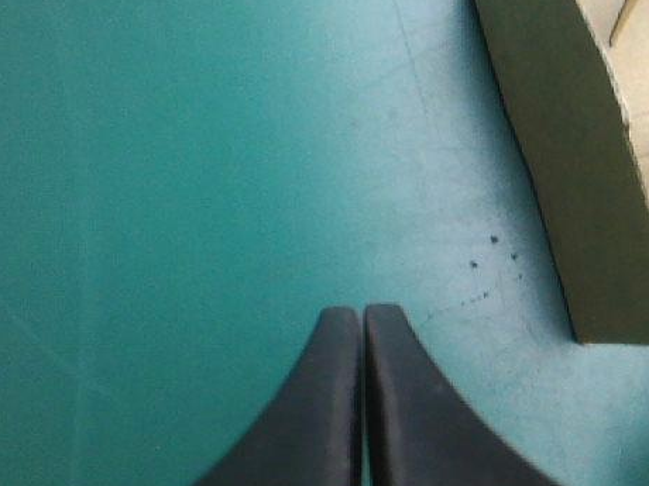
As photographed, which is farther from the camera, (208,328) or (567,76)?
(208,328)

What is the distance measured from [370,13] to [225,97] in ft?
0.25

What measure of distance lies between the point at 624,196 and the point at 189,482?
19.8 centimetres

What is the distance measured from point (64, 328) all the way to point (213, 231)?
0.07 metres

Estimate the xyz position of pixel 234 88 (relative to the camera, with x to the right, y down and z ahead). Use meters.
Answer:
(-0.041, -0.070, 0.313)

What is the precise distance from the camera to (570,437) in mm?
275

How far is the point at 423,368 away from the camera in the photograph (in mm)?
95

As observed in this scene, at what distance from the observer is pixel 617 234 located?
21.5 centimetres

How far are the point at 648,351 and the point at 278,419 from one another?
0.765ft

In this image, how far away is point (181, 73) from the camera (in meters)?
0.32

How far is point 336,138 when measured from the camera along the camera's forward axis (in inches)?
11.95

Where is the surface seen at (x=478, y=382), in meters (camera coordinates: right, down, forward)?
(0.061, 0.055, 0.283)

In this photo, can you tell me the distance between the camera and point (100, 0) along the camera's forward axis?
0.33 metres

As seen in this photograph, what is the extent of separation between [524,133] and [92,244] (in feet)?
0.62

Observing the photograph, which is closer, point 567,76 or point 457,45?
point 567,76

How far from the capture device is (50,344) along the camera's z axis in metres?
0.30

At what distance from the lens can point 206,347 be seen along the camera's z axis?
298 millimetres

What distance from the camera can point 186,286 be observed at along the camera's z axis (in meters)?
0.30

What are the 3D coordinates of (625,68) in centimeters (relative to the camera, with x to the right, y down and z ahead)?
(12.8, -7.4, 28.8)

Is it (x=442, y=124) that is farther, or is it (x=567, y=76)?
(x=442, y=124)

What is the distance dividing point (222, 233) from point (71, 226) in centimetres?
6.6
